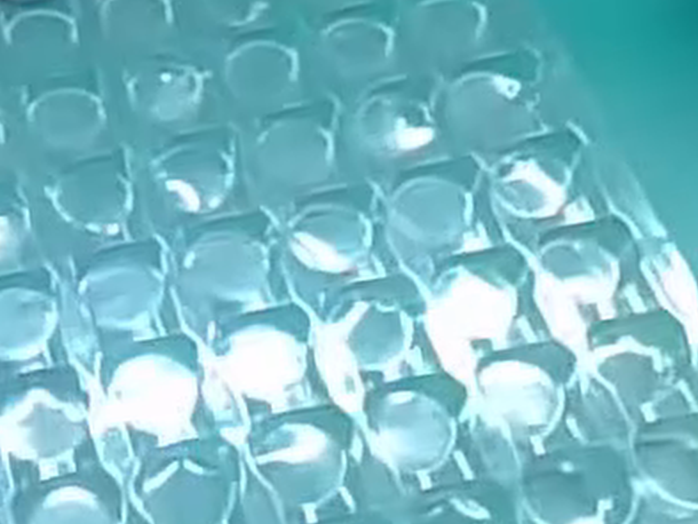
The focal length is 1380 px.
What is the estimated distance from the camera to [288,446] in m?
0.40

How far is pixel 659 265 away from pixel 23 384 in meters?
0.19

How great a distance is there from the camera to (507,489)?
0.39m

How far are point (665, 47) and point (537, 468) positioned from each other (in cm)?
19.5

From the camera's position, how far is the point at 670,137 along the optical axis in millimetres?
533

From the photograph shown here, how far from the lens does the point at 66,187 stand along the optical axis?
0.44 meters

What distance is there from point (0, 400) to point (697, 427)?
0.20 meters

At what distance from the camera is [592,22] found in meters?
0.53

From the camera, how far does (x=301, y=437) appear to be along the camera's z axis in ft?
1.32

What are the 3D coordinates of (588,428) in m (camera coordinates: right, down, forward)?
(0.067, 0.047, 0.399)

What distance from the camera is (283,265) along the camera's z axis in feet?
1.37

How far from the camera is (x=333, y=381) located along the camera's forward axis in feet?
1.29

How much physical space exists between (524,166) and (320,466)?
4.94 inches

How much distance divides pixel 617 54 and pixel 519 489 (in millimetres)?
206

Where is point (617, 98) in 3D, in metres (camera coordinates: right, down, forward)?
(0.099, -0.061, 0.533)

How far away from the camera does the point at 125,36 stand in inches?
18.40

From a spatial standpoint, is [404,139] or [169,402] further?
[404,139]

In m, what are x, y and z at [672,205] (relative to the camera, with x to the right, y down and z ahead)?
(0.120, -0.021, 0.538)

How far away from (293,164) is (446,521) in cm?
12.8
